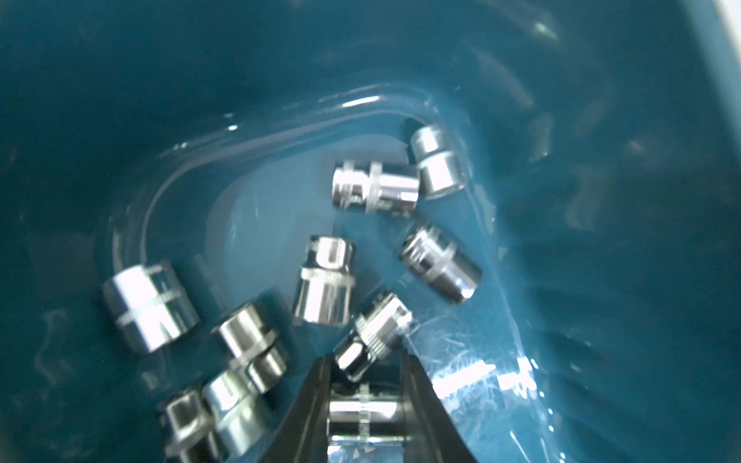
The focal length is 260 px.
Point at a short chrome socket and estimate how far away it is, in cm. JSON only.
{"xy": [148, 301], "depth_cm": 8.3}
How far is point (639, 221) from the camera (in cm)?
6.6
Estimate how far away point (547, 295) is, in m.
0.099
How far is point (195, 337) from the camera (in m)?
0.096
